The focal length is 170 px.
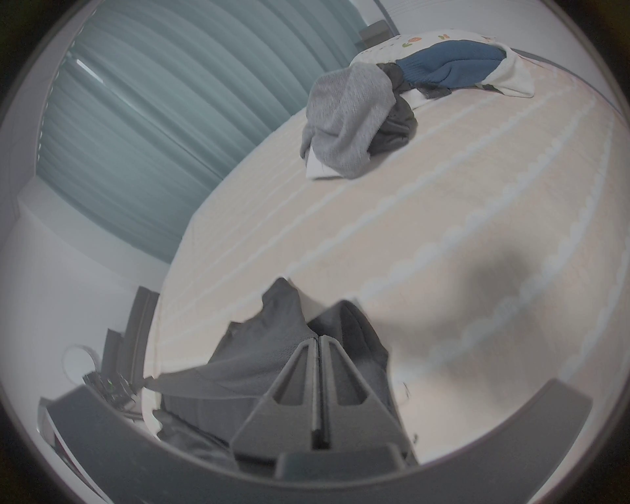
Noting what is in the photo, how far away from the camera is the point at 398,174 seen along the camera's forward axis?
19.4 cm

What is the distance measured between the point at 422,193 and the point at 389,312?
0.433 ft

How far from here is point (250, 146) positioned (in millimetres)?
1182

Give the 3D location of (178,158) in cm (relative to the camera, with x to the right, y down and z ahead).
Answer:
(-117.5, -80.8, 109.9)

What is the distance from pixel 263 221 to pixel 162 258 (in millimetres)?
2661

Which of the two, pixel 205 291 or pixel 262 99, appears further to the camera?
pixel 262 99

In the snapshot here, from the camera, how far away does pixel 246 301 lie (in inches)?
9.85

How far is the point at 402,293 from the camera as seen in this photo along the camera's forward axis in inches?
5.27

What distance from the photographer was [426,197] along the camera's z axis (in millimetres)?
158

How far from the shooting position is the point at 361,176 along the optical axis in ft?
0.759

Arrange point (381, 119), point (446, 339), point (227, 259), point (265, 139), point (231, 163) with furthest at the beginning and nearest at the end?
point (231, 163) → point (265, 139) → point (227, 259) → point (381, 119) → point (446, 339)

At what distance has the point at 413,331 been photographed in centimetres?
11.5

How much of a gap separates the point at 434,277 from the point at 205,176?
5.649ft

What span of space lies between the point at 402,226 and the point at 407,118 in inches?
7.62

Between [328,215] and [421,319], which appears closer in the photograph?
[421,319]

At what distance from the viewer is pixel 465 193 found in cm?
13.2

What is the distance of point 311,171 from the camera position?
0.275 meters

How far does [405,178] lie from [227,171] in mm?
1523

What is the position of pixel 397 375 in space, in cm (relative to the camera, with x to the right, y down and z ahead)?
(6.4, 9.5, 10.6)

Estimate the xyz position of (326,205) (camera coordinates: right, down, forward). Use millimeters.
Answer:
(17, -69, 244)

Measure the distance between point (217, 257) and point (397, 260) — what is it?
1.429 ft

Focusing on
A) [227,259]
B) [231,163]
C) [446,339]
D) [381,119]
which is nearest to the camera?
[446,339]
